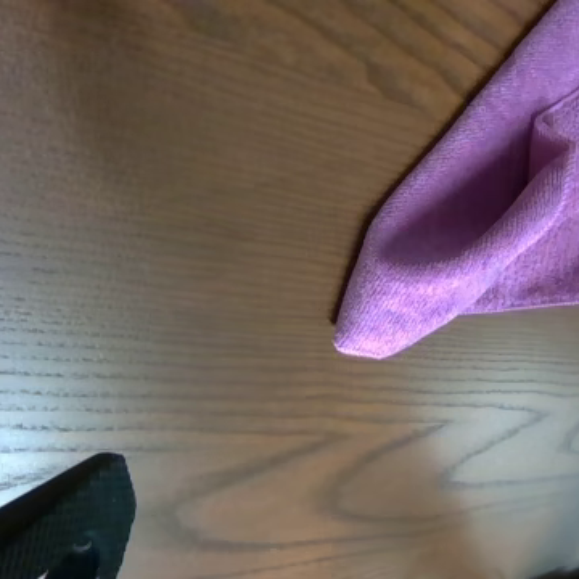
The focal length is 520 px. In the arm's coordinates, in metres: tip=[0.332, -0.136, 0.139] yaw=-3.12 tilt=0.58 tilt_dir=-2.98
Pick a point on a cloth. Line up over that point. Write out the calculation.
Cloth: at (494, 238)
Where the gripper would land: (157, 257)
Error right in the picture ≈ 0.173 m
Error up in the picture ≈ -0.013 m (measured in the arm's xy plane; from this camera angle, the point appears above the landing spot)
Picture right, in the arm's axes = (cos(yaw), sin(yaw)) = (cos(-3.12), sin(-3.12)) = (-1.000, -0.022)
Picture up, in the arm's axes = (-sin(yaw), cos(yaw)) = (0.022, -1.000)
Move = error right × picture right + error up × picture up = 0.173 × (-1.000, -0.022) + (-0.013) × (0.022, -1.000) = (-0.173, 0.009) m
New position = tip + move = (0.332, -0.136) + (-0.173, 0.009) = (0.159, -0.127) m
Distance to move = √((-0.173)² + 0.009²) = 0.173 m
Already lined up (within 0.02 m)? 0.173 ≥ 0.02, so no
